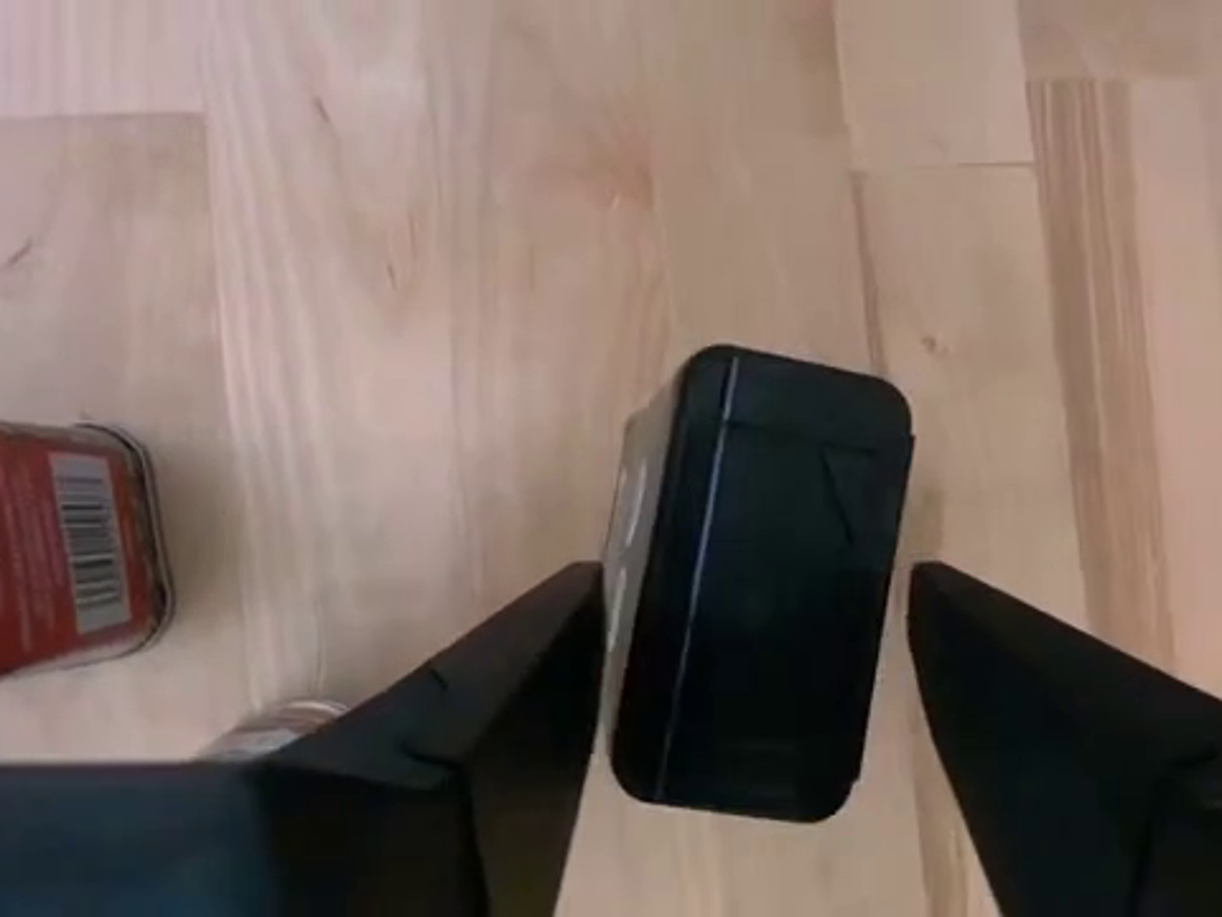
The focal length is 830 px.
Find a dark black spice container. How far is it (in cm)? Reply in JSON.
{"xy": [765, 457], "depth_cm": 10.2}
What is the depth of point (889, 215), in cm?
19.2
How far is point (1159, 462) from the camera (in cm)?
19.9
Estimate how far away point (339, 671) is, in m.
0.170
